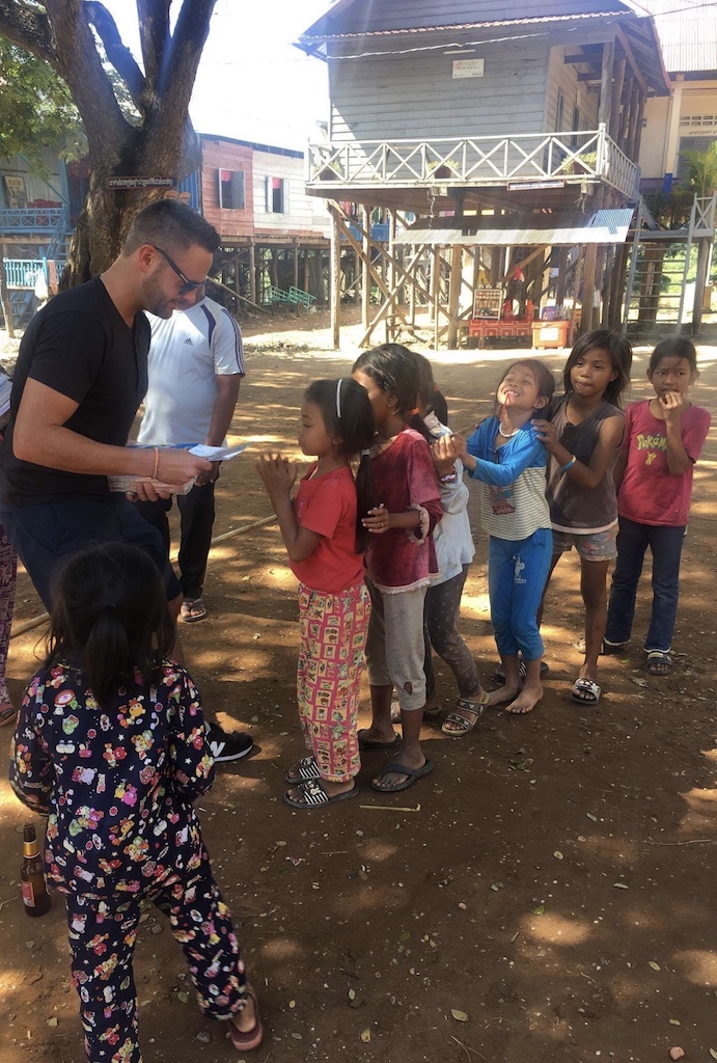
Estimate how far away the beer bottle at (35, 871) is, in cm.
249.8
